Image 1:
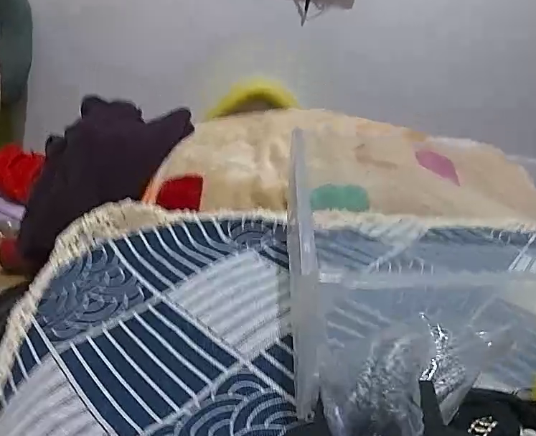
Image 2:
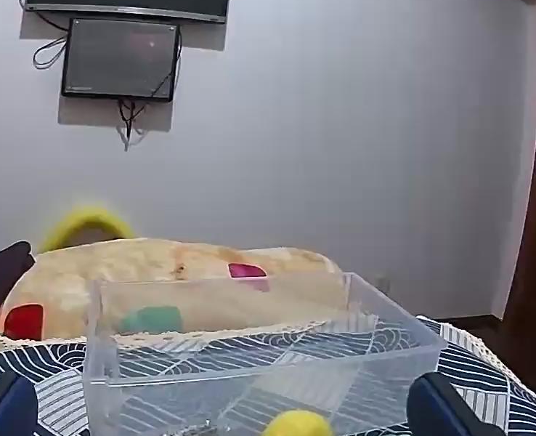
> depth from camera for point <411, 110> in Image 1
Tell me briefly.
It's about 1.53 meters away.
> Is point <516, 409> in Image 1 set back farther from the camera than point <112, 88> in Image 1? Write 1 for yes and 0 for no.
0
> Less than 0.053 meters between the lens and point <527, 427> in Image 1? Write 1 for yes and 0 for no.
0
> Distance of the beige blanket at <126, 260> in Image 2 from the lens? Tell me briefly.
0.84 meters from the camera.
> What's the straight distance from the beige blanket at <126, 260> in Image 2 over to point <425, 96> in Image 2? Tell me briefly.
Best guess: 1.60 meters.
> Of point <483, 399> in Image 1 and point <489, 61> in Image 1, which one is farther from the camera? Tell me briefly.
Point <489, 61> in Image 1, by depth.
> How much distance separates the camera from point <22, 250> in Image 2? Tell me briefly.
About 0.85 meters.
